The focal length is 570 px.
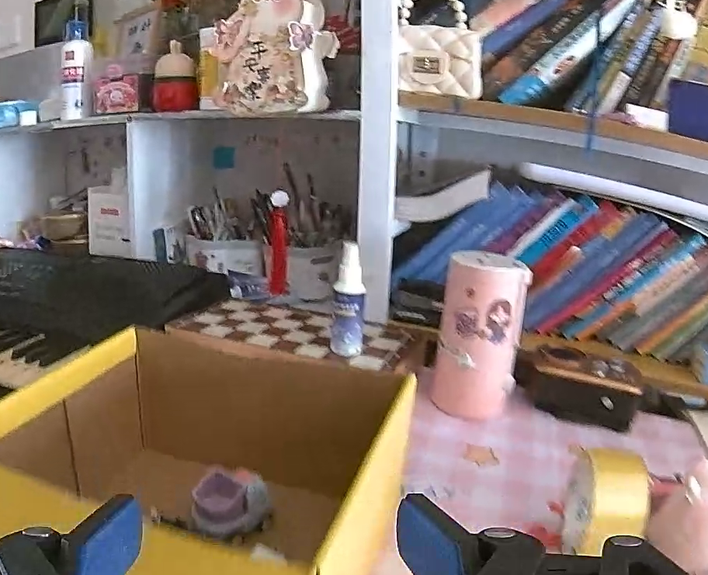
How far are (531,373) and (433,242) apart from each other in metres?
0.23

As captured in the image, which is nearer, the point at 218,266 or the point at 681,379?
the point at 681,379

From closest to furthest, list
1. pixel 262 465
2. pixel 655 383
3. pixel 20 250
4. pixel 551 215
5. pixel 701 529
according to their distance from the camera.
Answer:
1. pixel 701 529
2. pixel 262 465
3. pixel 655 383
4. pixel 551 215
5. pixel 20 250

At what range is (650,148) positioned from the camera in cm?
66.3

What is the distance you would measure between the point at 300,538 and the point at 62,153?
3.543 feet

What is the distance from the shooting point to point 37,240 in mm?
1023

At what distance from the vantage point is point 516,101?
0.66m

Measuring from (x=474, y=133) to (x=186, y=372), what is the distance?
2.017 ft

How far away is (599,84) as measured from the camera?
647 mm

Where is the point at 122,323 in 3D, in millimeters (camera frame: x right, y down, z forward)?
(-283, 41, 673)

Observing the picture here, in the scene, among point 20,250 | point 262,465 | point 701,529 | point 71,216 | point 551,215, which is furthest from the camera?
point 71,216

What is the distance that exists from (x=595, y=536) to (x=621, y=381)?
28.3 centimetres

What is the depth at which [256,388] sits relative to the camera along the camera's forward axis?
427 mm

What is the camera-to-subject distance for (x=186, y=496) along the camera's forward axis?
41.7cm

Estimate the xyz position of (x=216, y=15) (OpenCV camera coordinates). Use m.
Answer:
(-0.195, -0.429, 0.814)

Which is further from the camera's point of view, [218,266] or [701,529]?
[218,266]

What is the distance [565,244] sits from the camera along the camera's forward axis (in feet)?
2.31

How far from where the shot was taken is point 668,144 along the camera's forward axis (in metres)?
0.58

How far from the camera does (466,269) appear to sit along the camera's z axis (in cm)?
55.6

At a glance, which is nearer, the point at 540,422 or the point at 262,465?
the point at 262,465

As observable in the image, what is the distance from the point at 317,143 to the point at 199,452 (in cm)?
64.7

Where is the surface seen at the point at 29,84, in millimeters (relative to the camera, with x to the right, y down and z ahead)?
(-674, -467, 1063)

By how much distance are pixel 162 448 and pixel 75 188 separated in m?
0.91
